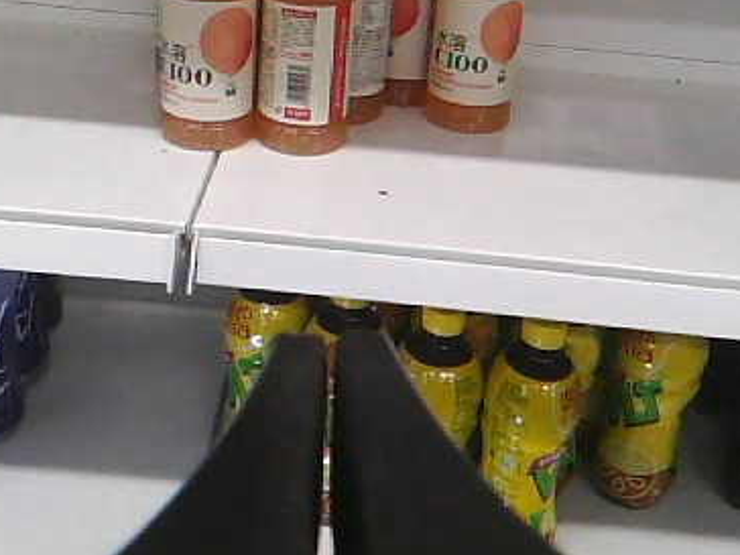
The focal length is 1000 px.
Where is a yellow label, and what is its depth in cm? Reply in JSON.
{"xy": [529, 415], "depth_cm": 69.1}
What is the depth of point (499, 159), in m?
0.698
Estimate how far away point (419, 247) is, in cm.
58.2
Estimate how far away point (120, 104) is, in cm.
74.1
